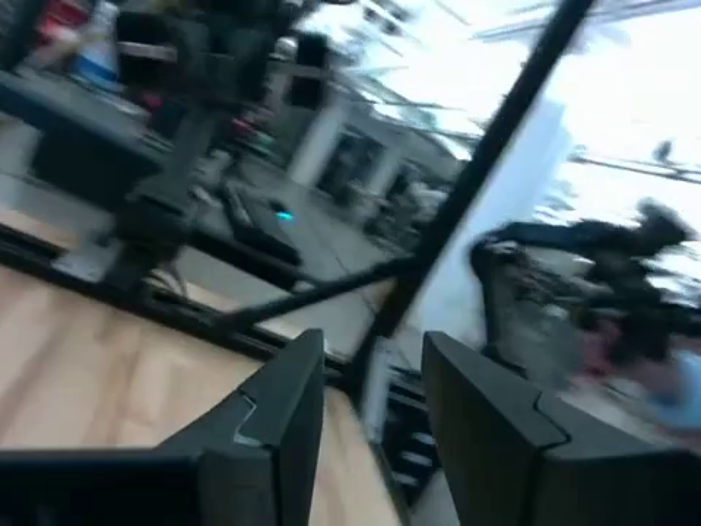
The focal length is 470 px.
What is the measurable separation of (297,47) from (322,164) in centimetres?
386.7

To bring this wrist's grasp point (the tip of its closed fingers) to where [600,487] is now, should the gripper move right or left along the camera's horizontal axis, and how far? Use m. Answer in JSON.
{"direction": "right", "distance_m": 0.019}

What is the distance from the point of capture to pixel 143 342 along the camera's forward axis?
592 mm

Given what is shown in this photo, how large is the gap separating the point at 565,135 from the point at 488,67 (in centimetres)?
108.4

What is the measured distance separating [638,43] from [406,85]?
5.563 ft

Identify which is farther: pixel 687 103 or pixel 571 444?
pixel 687 103

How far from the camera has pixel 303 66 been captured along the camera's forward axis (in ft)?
1.340

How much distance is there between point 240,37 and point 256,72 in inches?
1.28

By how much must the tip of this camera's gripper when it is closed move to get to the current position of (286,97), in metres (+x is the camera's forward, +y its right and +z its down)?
(0.308, -0.062, -0.167)

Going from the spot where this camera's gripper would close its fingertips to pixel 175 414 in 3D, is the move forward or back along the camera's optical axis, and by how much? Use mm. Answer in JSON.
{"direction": "forward", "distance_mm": 392}

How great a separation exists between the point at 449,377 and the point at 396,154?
13.775 ft

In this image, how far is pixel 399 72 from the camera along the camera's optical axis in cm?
409.7

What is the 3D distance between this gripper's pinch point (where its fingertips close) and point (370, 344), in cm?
59.9

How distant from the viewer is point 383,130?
415.7 centimetres

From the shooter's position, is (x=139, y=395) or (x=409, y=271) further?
(x=409, y=271)

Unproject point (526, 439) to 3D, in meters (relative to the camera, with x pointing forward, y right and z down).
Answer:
(0.061, 0.023, 0.023)

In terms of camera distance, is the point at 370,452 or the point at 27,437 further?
the point at 370,452

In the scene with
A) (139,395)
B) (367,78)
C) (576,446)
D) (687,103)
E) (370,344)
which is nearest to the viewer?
(576,446)

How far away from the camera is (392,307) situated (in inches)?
26.73

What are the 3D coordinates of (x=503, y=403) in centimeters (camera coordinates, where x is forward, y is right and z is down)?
(7.1, 2.3, 2.1)

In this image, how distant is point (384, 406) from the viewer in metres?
0.678

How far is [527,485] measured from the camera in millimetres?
61

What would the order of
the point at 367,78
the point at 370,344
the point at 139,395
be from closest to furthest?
the point at 139,395 → the point at 370,344 → the point at 367,78

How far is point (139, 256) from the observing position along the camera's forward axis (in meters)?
0.612

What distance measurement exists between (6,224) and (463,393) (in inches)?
29.78

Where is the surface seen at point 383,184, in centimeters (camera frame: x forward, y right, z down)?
(418.0, 28.3, -68.5)

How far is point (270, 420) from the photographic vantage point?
65 millimetres
